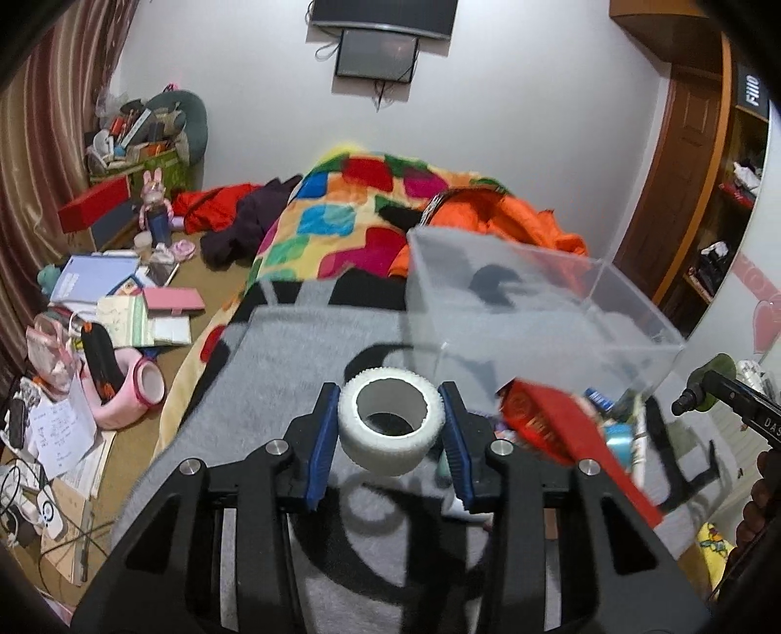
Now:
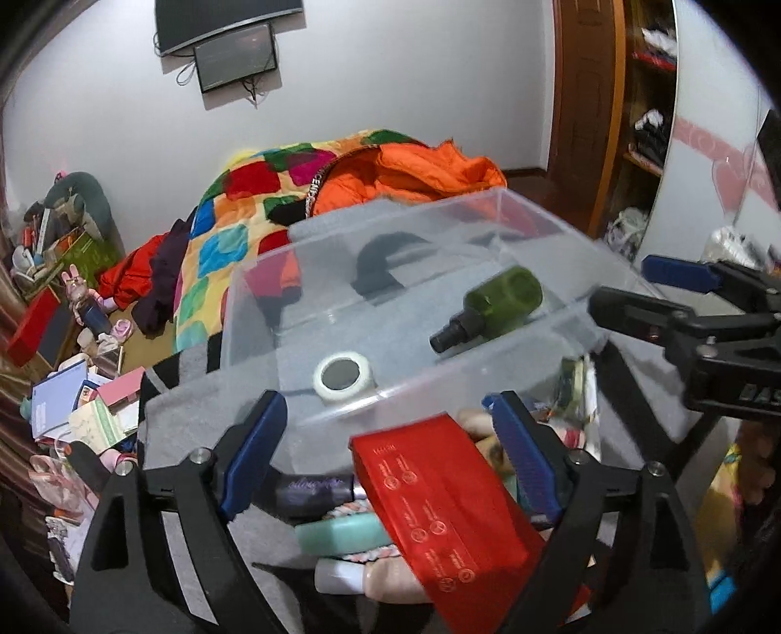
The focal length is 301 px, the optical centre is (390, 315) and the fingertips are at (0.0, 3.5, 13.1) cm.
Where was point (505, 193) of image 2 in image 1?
[607, 266]
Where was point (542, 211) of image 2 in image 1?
[635, 290]
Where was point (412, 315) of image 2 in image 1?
[527, 328]
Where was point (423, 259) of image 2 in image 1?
[528, 294]
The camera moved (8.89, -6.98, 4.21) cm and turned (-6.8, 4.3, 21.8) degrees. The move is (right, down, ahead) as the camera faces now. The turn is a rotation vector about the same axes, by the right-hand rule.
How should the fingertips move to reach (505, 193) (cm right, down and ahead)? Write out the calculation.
Match in image 1: (607, 266)
Lens distortion: too large to triangulate
Depth ≈ 25.5 cm
Right of the camera ≈ 10.9 cm
Down from the camera ≈ -11.6 cm
Offset = (right, down, depth) - fingertips = (10.9, -11.6, 25.5) - (0.0, 3.5, 13.1) = (10.9, -15.1, 12.4) cm
Would closing now pinch that exact spot? no
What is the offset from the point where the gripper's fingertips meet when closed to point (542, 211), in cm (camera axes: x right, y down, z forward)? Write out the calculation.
Match in image 1: (635, 290)
Lens distortion: too large to triangulate
Depth ≈ 22.1 cm
Right of the camera ≈ 12.8 cm
Down from the camera ≈ -8.7 cm
Offset = (right, down, depth) - fingertips = (12.8, -8.7, 22.1) - (0.0, 3.5, 13.1) = (12.8, -12.2, 9.0) cm
Would closing now pinch that exact spot? no
